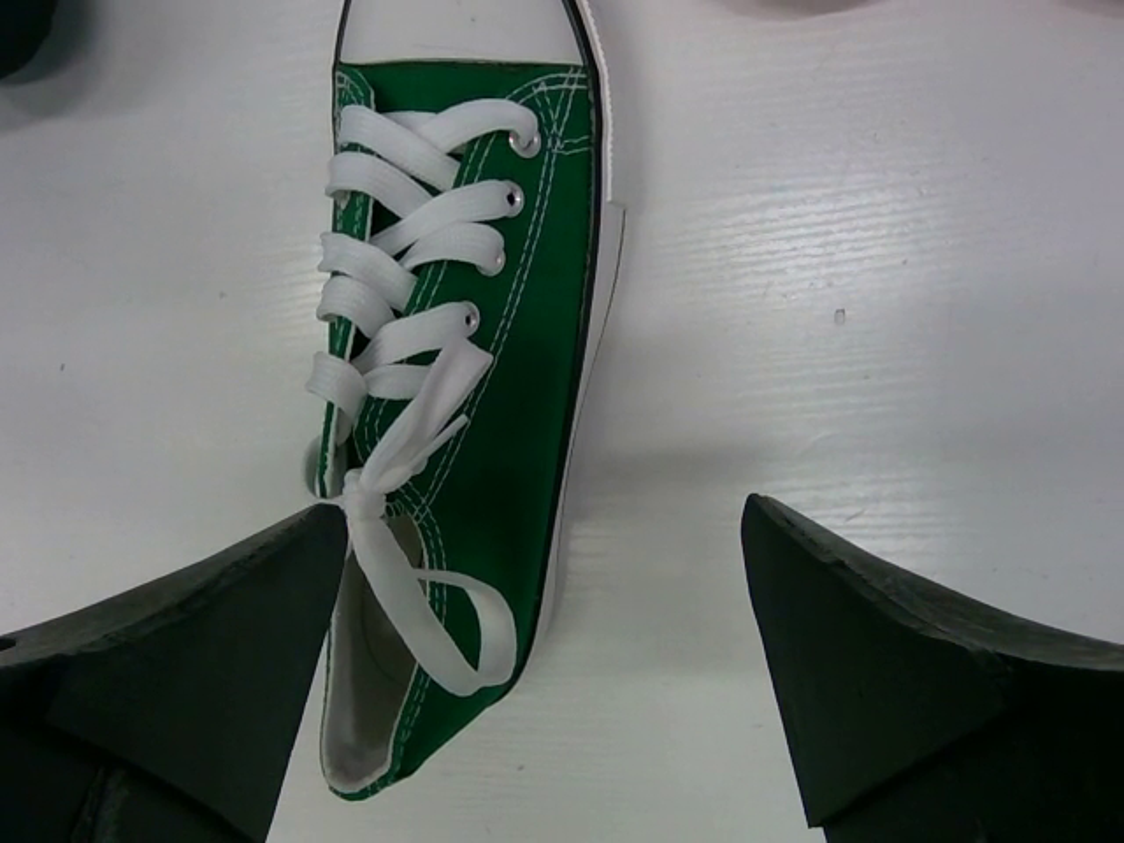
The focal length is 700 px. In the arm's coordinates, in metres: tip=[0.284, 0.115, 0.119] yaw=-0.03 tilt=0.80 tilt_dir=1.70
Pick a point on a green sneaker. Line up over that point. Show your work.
Green sneaker: pixel (475, 241)
Spot straight below the gripper: (595, 457)
Offset right in the picture: about -0.022 m
Offset up in the picture: about 0.063 m
Picture right, in the arm's axes = (cos(yaw), sin(yaw)) = (cos(-0.03), sin(-0.03)) = (1.000, -0.030)
Picture up, in the arm's axes = (-sin(yaw), cos(yaw)) = (0.030, 1.000)
Move = offset right * picture right + offset up * picture up = -0.022 * (1.000, -0.030) + 0.063 * (0.030, 1.000) = (-0.020, 0.064) m
Goal = tip + move = (0.284, 0.115) + (-0.020, 0.064) = (0.264, 0.179) m
Distance to move = sqrt((-0.020)^2 + 0.064^2) = 0.067 m
Lined up to begin with (within 0.02 m)? 0.067 >= 0.02, so no
